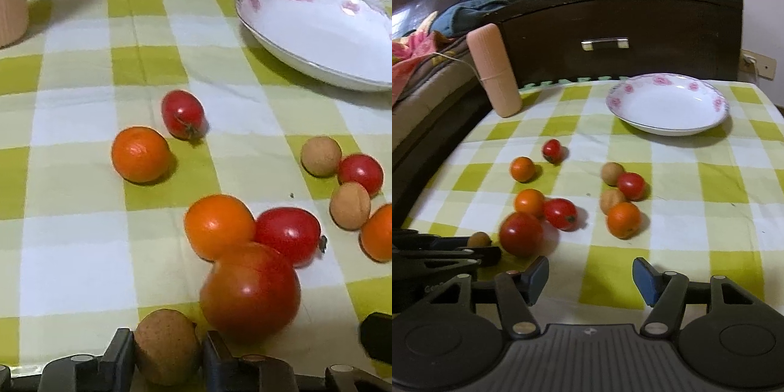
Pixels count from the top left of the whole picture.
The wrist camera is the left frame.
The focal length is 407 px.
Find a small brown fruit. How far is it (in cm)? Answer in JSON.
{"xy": [168, 354], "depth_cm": 14.2}
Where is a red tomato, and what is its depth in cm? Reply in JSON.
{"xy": [289, 236], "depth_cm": 19.4}
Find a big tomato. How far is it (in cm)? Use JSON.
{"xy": [249, 290], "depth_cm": 16.0}
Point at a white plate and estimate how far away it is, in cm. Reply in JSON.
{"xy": [329, 35], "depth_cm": 33.3}
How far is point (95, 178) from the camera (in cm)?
23.0
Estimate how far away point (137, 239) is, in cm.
21.0
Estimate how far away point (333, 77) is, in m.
0.265
